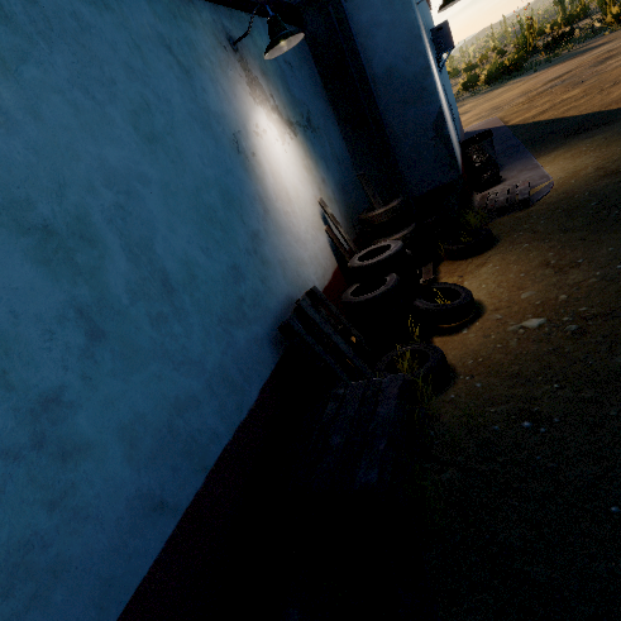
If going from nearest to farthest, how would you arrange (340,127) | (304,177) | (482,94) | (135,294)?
(135,294) → (304,177) → (340,127) → (482,94)

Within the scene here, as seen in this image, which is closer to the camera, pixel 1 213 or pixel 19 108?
pixel 1 213

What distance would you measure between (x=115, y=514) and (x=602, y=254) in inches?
200

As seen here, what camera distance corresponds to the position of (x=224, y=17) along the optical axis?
4.55 meters

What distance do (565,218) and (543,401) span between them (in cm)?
375

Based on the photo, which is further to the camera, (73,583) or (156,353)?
(156,353)

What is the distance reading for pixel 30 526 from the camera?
156 centimetres

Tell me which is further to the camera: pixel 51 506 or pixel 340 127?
pixel 340 127

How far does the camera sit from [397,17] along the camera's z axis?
660cm

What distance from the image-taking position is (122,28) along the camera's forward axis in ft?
9.83

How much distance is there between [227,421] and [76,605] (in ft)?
4.50

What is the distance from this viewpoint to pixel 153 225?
107 inches

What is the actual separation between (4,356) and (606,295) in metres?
4.67

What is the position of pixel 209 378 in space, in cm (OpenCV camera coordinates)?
(-73, 49, 279)

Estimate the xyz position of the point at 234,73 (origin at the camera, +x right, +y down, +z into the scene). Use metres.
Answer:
(-0.82, -2.46, 4.40)

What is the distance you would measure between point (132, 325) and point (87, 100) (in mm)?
1441

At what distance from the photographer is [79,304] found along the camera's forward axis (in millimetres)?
2062

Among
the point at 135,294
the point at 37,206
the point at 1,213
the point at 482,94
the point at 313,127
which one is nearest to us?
the point at 1,213

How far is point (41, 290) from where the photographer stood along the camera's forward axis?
6.25 feet

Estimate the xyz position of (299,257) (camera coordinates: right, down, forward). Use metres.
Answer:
(-0.15, -0.58, 4.62)

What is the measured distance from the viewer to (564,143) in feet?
32.0

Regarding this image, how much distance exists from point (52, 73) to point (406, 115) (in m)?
5.97

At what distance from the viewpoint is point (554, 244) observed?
5.28 meters
